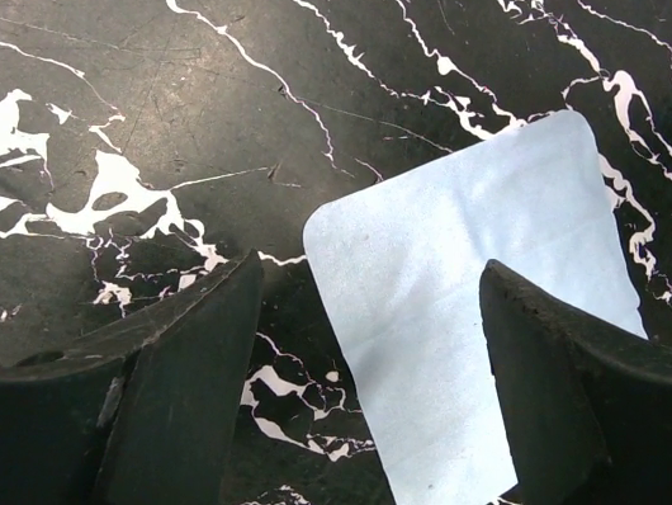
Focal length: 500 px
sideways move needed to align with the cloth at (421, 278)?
Right 0.8 in.
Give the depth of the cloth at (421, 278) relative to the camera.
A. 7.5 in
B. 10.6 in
A.
